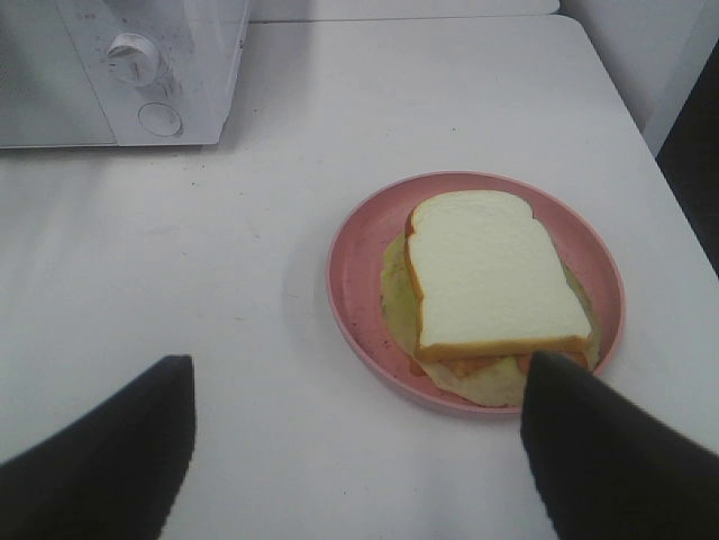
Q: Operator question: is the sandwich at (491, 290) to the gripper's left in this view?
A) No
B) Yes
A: A)
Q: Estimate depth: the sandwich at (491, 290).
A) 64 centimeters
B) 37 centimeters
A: B)
